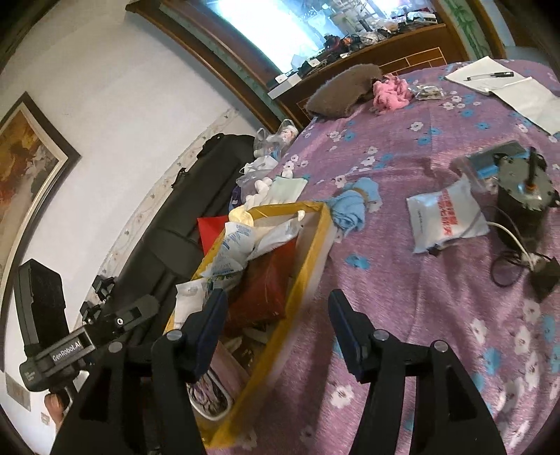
Operator: Give the range difference of the surface at (139, 202) relative to the surface at (436, 262). I need it in mm.
Robot: 1043 millimetres.
Operator: What depth would a depth sensor at the camera report for the surface at (159, 198) (mm)?
Robot: 1263 millimetres.
Operator: Is the surface at (253, 234) more than 400 millimetres from where the picture was taken? True or false?
Robot: False.
Operator: From where the camera stands, is the surface at (175, 190) or the surface at (288, 208) closer?
Robot: The surface at (288, 208).
Operator: What's the depth to the surface at (207, 86) (mm)?
Robot: 1412 millimetres.
Operator: What's the as-the-crow-flies distance from the surface at (253, 234) to the surface at (288, 208) (mm)?
Robot: 59 millimetres.
Operator: Roughly how far is the surface at (175, 190) from the surface at (139, 202) in the actual scene (mm)?
Robot: 270 millimetres.
